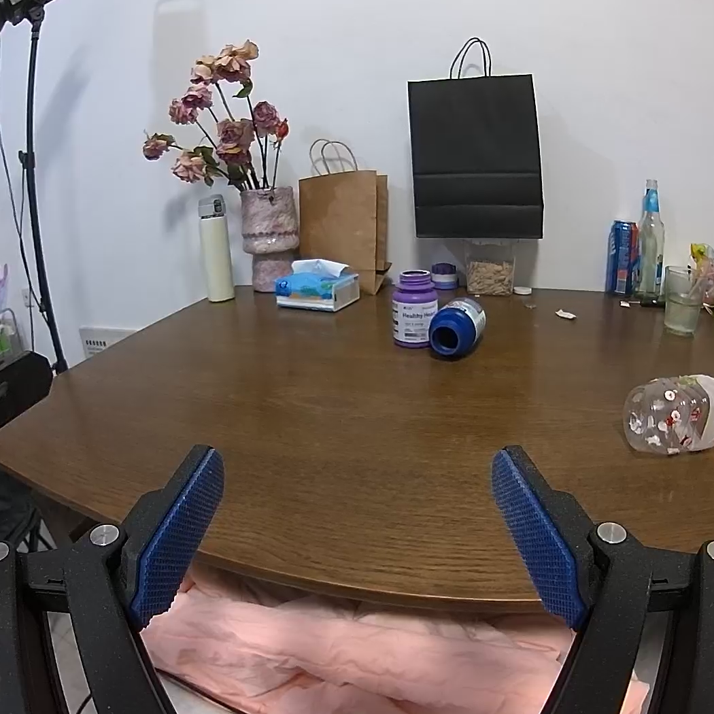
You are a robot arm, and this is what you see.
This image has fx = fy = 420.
How wide is the blue jar at column 457, row 329 where the fingers would close on it?
About 6.5 cm.

Guess the length of the flower vase at column 271, row 230.
About 22.1 cm.

What's the actual width across the flower vase at column 271, row 230?
About 12.7 cm.

how far apart the cup at column 683, row 298 and the blue jar at column 457, row 329
About 42.4 cm.

